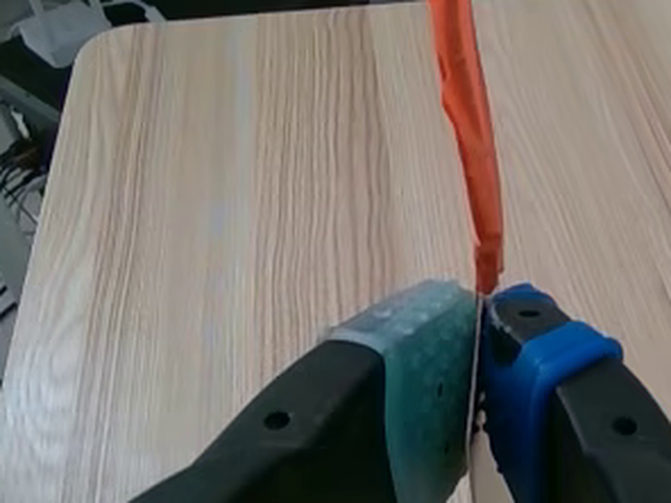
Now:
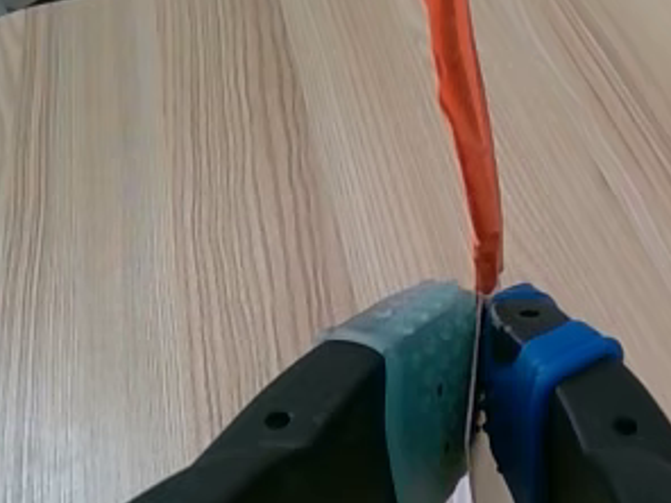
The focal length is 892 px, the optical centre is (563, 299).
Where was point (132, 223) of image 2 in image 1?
[217, 260]
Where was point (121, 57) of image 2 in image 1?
[220, 89]
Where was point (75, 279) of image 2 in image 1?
[159, 309]
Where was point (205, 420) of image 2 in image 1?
hidden
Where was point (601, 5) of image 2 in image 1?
out of view
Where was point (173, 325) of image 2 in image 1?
[246, 369]
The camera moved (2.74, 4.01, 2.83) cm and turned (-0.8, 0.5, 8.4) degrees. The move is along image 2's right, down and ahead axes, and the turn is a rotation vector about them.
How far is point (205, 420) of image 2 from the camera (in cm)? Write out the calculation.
Match in image 1: hidden, so can't triangulate
Depth by eye ≈ 38.2 cm
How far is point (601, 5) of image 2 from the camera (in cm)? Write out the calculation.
Match in image 1: out of view, so can't triangulate
Depth by eye ≈ 57.4 cm
